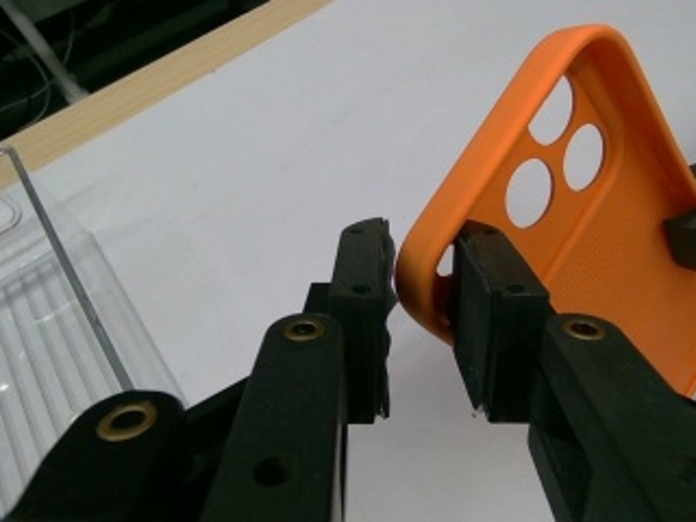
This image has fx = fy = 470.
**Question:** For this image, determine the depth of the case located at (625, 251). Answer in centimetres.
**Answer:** 12.4

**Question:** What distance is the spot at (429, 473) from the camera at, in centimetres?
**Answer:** 20.2

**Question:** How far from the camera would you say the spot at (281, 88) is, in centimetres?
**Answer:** 38.1

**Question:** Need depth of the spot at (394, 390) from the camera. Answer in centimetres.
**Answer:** 22.6

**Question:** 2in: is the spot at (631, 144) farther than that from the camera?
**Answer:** Yes.

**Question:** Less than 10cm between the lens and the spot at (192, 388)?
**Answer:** No.

